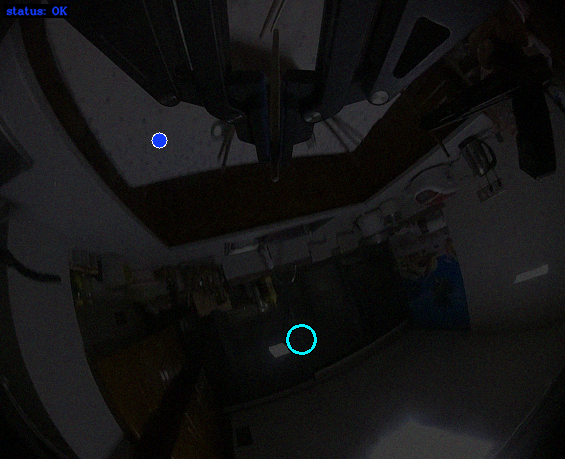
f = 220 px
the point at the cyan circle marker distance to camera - 1.82 m
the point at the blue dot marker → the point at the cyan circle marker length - 2.00 m
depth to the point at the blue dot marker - 0.42 m
